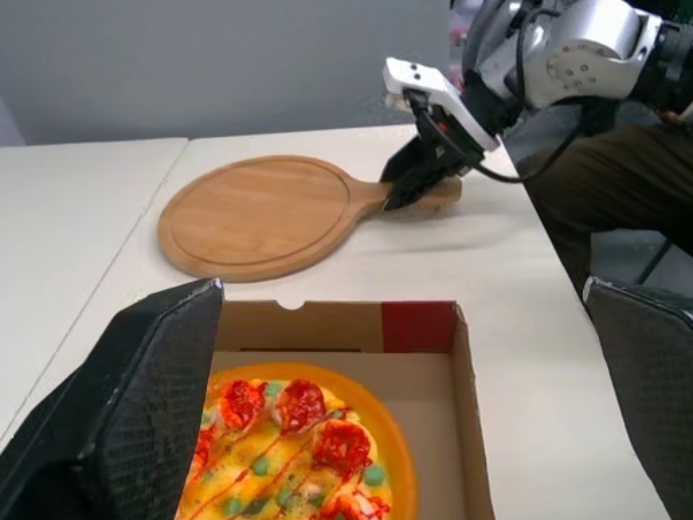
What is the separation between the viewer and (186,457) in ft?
0.270

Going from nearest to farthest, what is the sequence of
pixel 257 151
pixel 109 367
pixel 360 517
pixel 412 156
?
pixel 109 367 → pixel 360 517 → pixel 412 156 → pixel 257 151

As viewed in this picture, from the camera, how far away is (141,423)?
0.067 m

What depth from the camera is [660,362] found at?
0.256ft

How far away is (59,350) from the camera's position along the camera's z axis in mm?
386

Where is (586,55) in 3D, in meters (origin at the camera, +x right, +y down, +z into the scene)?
(0.160, -0.136, 0.343)

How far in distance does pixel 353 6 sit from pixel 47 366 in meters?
0.508

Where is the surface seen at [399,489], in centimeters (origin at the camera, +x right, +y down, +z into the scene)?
(2.7, 11.5, 26.6)

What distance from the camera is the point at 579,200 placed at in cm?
101.5

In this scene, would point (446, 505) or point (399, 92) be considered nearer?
point (446, 505)

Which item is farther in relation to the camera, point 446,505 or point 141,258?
point 141,258

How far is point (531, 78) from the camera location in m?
0.383

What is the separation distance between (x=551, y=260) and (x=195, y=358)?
390mm

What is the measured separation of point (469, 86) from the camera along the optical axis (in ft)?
1.378

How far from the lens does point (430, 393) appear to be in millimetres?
330

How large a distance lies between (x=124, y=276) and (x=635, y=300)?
0.437m

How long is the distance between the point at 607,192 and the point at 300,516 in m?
0.935

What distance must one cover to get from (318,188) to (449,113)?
173 mm

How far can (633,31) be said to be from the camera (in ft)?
1.099

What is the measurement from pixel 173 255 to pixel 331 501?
0.914 ft

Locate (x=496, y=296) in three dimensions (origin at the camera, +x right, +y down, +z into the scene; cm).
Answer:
(11.3, 2.7, 39.9)

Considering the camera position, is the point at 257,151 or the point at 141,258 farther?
the point at 257,151

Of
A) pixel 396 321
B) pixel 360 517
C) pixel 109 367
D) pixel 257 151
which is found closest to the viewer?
pixel 109 367
